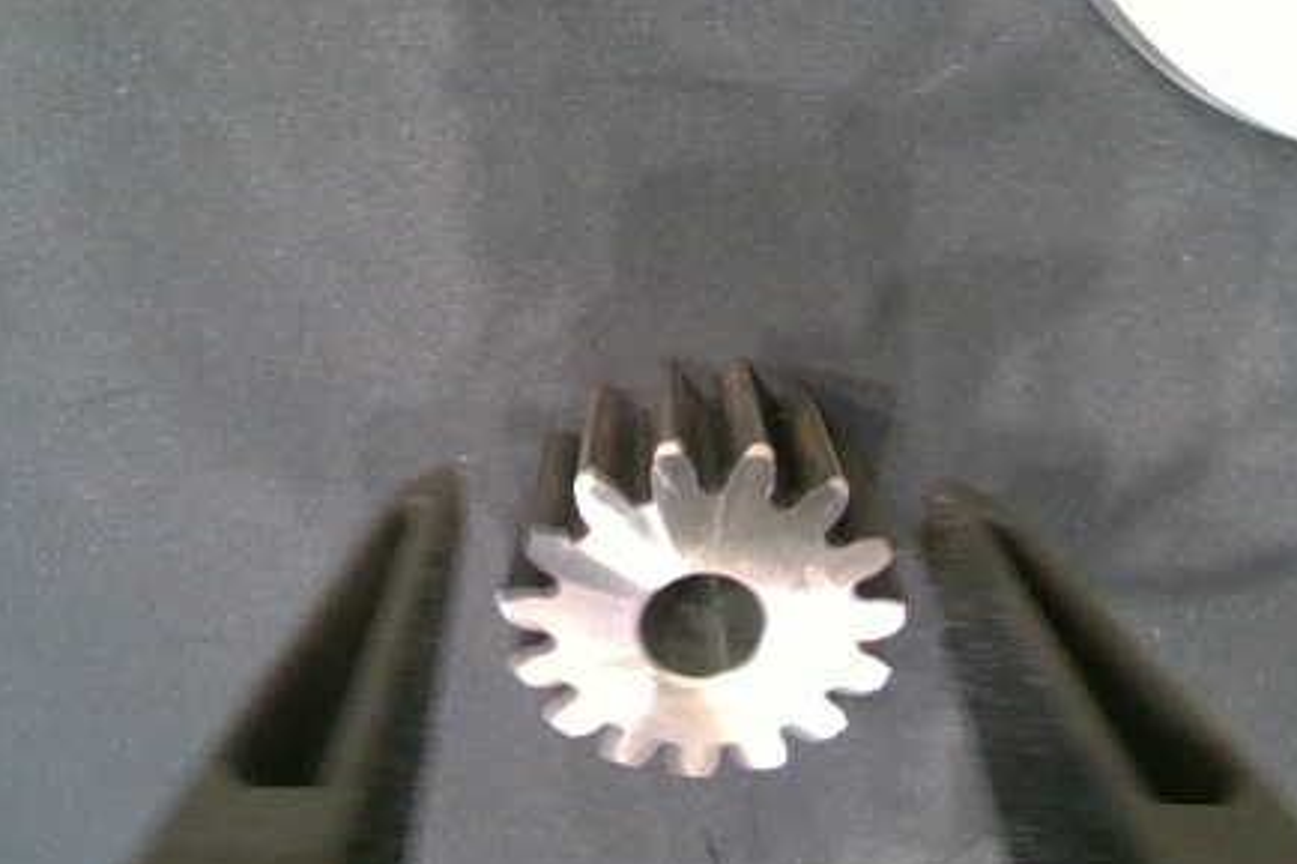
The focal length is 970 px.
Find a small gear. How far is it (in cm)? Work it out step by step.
Pixel: (706, 620)
Opposite edges: (593, 399), (781, 760)
Apparent size = sqrt((781 - 593)**2 + (760 - 399)**2) = 407 px
True size ~ 5.6 cm
Depth = focal length * true size / apparent size = 970 * 5.6 / 407 = 13.3 cm
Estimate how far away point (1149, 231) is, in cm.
12.8
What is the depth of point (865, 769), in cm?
17.5
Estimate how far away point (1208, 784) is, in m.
0.081
